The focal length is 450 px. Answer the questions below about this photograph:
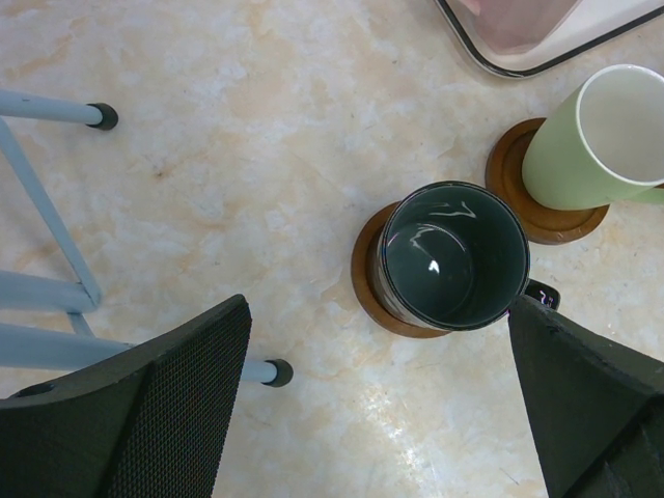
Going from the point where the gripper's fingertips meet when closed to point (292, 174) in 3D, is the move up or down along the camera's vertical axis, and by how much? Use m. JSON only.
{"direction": "up", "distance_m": 0.079}

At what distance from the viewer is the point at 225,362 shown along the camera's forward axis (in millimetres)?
128

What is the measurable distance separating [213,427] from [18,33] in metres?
0.401

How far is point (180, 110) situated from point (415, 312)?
25.2 centimetres

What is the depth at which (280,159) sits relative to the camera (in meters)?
0.366

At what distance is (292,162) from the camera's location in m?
0.365

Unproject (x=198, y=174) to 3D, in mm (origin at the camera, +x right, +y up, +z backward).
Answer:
(-103, 58, -362)

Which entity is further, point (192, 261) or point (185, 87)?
point (185, 87)

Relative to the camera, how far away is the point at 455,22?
37.2 cm

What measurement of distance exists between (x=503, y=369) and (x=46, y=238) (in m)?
0.360

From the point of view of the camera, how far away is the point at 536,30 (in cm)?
34.9

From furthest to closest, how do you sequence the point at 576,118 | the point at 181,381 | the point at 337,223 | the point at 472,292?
the point at 337,223, the point at 472,292, the point at 576,118, the point at 181,381

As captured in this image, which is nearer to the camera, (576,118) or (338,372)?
(576,118)

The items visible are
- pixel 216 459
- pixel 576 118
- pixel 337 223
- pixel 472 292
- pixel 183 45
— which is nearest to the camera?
pixel 216 459

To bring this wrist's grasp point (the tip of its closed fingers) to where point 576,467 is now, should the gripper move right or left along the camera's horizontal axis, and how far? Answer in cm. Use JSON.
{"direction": "right", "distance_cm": 3.9}

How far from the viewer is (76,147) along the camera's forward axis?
36.3cm

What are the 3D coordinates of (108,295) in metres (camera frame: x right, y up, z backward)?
(-0.162, -0.034, -0.345)

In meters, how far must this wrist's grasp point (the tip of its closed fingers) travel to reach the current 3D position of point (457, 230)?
0.198

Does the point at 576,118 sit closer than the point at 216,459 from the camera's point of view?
No

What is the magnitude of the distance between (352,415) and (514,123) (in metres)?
0.277

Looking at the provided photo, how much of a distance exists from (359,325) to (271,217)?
0.108 meters

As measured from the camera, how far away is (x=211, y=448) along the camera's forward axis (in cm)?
11.8

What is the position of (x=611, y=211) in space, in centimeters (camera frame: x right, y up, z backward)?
(24.3, 3.3, -36.5)

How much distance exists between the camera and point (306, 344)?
34.1 centimetres

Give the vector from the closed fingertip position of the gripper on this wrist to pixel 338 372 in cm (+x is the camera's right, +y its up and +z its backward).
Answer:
(-1.0, -7.4, -19.0)

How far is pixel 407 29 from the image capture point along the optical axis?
0.389 m

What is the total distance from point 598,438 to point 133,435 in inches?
3.47
